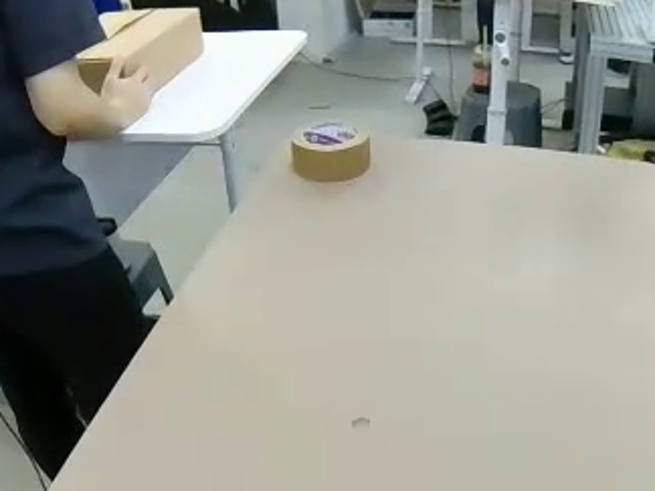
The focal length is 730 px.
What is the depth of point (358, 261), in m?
0.823
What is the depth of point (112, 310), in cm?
113.9
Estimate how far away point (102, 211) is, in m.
2.801
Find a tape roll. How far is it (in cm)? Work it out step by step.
Pixel: (330, 150)
Opposite edges: (292, 153), (368, 153)
Span in the image = 368 - 292 = 76 px
Actual span ≈ 10.4 cm
Distance from the camera = focal length × actual span / span in the image = 730 × 10.4 / 76 = 99.9 cm
